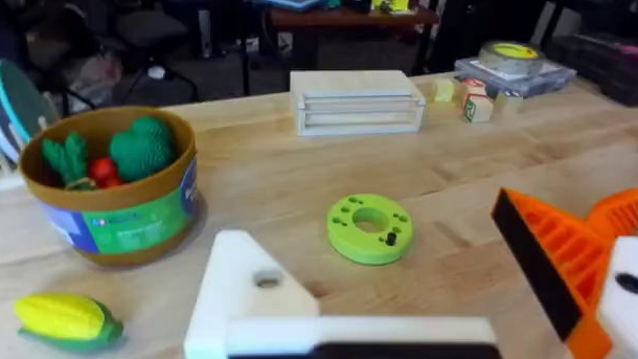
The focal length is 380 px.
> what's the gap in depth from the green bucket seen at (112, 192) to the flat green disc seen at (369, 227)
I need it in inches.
4.7 inches.
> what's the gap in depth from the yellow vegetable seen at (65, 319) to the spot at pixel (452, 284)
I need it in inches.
3.0 inches.
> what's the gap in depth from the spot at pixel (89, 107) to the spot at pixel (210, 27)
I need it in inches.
31.1 inches.
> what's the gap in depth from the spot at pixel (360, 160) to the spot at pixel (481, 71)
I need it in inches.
7.6 inches.
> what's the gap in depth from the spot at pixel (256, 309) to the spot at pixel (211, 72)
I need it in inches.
110.6 inches.
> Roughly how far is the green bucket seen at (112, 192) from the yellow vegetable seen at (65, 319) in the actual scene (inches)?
3.9 inches.
